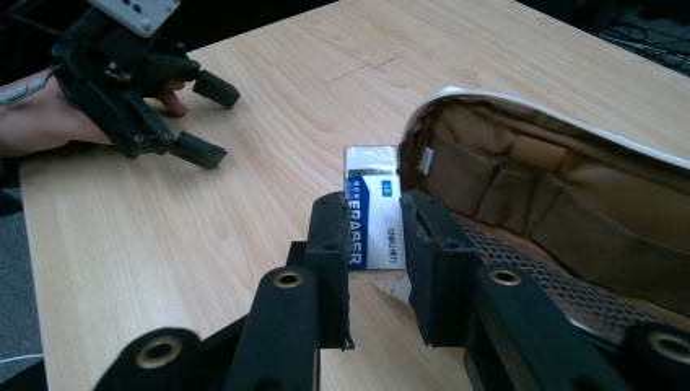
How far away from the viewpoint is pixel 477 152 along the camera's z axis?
22.1cm

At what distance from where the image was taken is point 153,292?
240 millimetres

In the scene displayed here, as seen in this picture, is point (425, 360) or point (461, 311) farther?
point (425, 360)

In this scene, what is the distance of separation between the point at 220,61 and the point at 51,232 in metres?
0.246

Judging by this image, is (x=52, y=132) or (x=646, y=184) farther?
(x=52, y=132)

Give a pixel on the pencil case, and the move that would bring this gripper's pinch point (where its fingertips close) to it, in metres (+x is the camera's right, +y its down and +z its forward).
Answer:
[568,202], offset (0.123, -0.002, 0.094)

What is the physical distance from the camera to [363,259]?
0.318 ft

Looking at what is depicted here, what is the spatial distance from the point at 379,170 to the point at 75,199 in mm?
289

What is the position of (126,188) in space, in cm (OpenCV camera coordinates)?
(-18.4, -0.6, 29.7)

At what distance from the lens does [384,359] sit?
0.692 ft

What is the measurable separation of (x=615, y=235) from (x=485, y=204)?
7.2 cm

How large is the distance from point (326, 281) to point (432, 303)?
0.92 inches

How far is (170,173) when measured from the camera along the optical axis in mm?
306

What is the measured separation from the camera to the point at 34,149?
29.5 cm

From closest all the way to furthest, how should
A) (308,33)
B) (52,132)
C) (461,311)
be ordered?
(461,311) < (52,132) < (308,33)

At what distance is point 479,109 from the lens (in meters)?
0.204

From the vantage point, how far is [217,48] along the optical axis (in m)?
0.429

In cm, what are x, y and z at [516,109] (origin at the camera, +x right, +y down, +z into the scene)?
(9.3, -4.6, 19.0)
